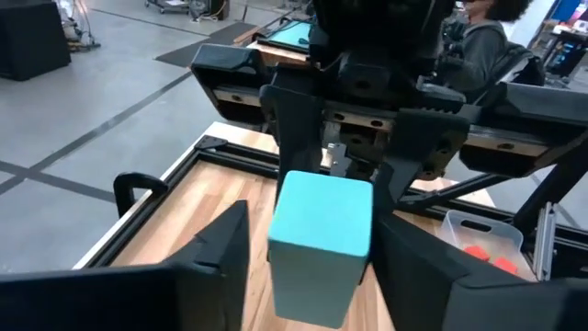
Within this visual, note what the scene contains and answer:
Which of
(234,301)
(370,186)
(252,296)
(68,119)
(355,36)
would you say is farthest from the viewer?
(68,119)

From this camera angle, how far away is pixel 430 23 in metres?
0.123

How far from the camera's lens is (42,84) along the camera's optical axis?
8.639 ft

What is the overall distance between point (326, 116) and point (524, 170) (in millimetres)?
104

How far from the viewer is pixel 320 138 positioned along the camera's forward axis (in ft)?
0.502

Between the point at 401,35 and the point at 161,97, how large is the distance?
3.064 meters

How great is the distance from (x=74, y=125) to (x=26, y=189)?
2.445 ft

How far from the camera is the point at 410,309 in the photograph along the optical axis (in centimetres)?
7.5

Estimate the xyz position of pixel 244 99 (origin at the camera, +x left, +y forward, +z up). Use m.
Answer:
(0.029, 0.167, 0.038)

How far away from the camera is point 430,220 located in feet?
2.148

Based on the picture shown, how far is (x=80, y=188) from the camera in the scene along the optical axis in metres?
1.709

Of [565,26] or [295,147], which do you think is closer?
[295,147]

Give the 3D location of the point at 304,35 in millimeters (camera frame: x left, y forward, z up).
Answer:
(-58, 1979, 885)

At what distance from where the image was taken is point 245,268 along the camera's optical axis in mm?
90

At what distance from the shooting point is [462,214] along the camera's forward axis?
567 millimetres

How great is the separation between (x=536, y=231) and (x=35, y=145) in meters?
2.613

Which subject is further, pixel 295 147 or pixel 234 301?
pixel 295 147

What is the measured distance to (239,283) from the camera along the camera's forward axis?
0.081m

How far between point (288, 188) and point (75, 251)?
1.693 metres

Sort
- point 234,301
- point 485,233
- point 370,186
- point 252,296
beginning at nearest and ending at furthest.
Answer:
point 234,301 → point 370,186 → point 252,296 → point 485,233

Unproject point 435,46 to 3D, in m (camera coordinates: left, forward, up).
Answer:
(-0.062, 0.130, 0.054)

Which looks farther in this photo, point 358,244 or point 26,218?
point 26,218

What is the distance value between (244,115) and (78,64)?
381.3cm
